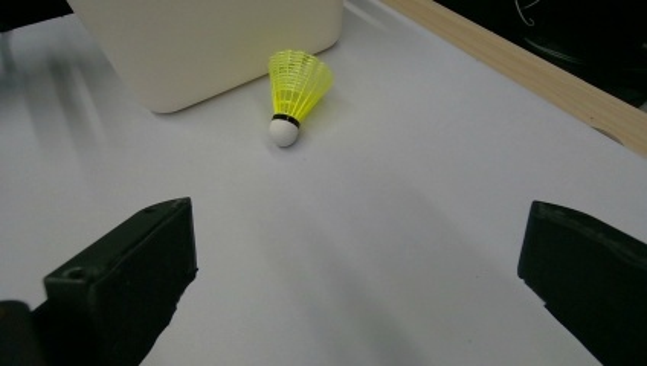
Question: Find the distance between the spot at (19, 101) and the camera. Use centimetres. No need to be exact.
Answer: 36 centimetres.

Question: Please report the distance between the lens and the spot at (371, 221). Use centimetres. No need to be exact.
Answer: 26 centimetres.

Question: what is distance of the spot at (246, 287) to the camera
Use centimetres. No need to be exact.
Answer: 23 centimetres.

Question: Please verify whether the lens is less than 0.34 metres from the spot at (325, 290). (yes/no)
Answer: Yes.

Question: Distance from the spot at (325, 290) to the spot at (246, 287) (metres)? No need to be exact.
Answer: 0.06 metres.

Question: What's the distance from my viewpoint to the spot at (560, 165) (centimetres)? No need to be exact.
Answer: 29 centimetres.

